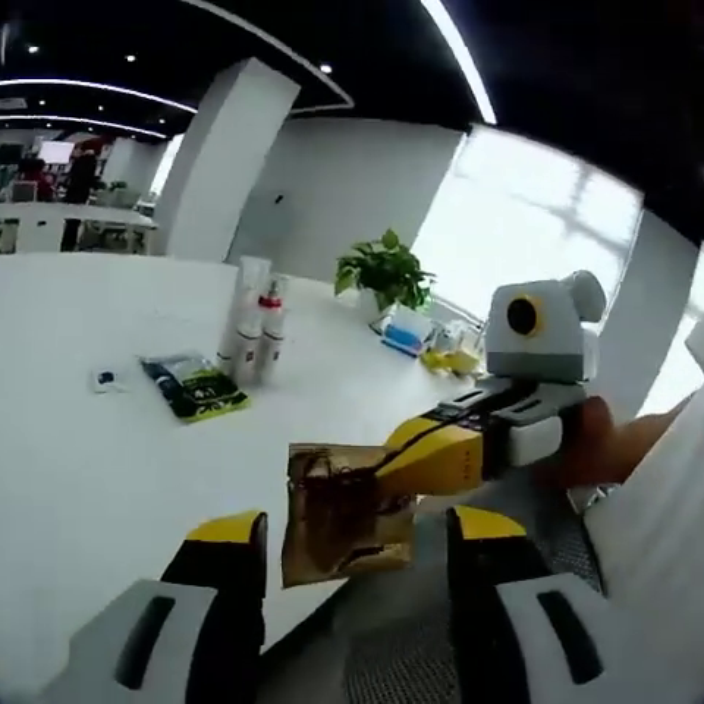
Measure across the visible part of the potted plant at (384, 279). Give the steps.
True size ≈ 27.3 cm
Opposite edges: (361, 300), (413, 254)
Apparent size = √((413 - 361)² + (300 - 254)²) = 69 px
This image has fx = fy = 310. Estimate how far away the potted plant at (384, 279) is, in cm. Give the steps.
Depth = focal length · true size / apparent size = 310 · 27.3 / 69 = 122.7 cm
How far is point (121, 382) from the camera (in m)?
0.31
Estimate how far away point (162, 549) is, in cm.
17.5
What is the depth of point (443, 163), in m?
2.23
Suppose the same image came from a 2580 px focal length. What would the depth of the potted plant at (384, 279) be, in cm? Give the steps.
Depth = focal length · true size / apparent size = 2580 · 27.3 / 69 = 1020.8 cm
